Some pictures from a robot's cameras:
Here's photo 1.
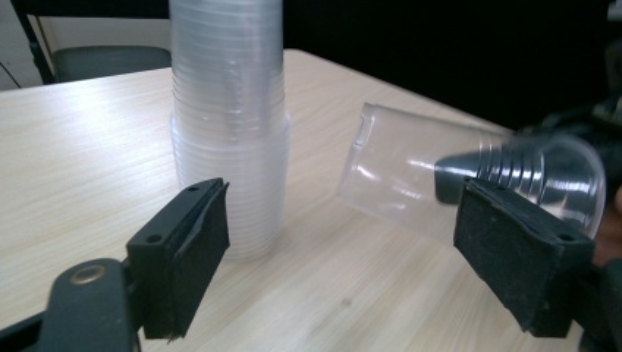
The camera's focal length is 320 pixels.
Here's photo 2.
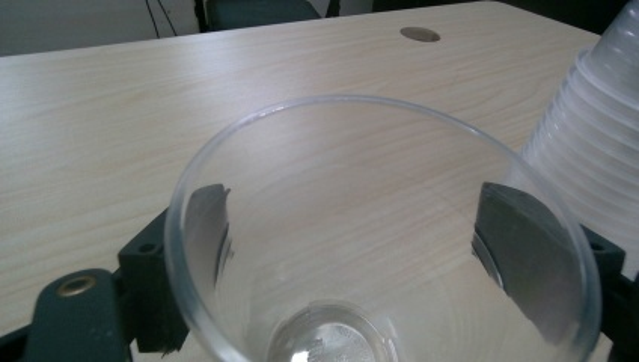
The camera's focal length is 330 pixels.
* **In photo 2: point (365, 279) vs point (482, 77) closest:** Point (365, 279)
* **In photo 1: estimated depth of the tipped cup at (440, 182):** 15.9 cm
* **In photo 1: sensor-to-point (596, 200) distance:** 13.7 cm
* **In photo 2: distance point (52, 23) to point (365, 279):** 138.9 cm
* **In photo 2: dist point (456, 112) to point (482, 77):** 8.3 cm
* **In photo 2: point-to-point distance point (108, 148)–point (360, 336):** 18.6 cm
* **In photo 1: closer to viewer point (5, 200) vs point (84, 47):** Point (5, 200)
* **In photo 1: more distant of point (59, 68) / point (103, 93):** Point (59, 68)
